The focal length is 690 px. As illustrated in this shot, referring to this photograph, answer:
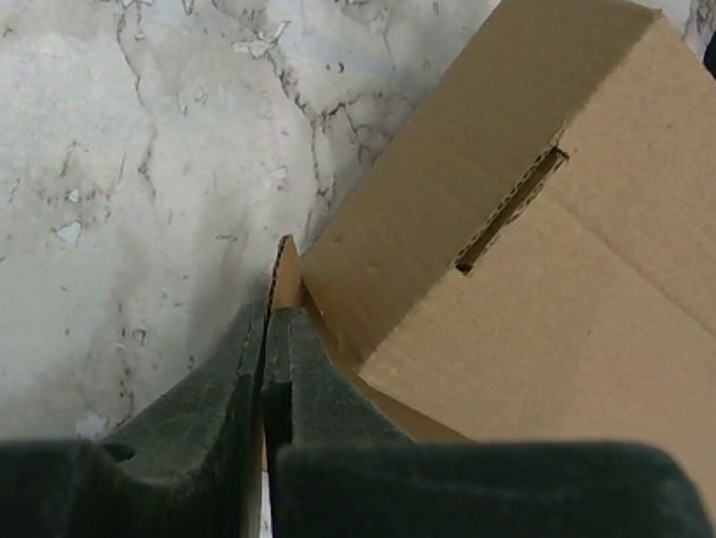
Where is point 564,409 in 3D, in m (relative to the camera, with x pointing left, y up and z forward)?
(-0.048, -0.032, 0.165)

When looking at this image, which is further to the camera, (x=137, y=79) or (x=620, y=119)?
(x=137, y=79)

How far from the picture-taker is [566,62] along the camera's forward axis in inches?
5.38

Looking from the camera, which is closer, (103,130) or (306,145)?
(103,130)

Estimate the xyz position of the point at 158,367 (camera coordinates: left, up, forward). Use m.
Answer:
(0.047, -0.023, 0.161)

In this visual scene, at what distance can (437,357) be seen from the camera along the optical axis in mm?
146

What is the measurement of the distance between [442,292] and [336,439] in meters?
0.06

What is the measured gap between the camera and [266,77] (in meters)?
0.18

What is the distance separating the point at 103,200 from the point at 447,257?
3.09 inches

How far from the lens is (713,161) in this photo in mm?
144

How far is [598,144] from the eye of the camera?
0.13 metres

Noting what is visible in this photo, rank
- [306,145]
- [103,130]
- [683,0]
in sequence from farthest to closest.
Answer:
[683,0] → [306,145] → [103,130]

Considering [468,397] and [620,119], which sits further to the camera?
[468,397]

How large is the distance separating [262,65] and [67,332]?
0.272 ft

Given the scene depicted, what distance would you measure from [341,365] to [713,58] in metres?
0.15

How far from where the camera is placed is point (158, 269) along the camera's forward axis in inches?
6.33

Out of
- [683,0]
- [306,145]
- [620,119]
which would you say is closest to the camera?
[620,119]

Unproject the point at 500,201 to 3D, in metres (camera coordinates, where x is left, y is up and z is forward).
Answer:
(-0.027, 0.013, 0.134)

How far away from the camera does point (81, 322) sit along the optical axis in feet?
0.49

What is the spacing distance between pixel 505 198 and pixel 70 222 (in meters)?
0.09

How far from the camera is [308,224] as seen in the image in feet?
0.61

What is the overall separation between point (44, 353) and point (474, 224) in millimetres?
95

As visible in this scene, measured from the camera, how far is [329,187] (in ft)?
0.62
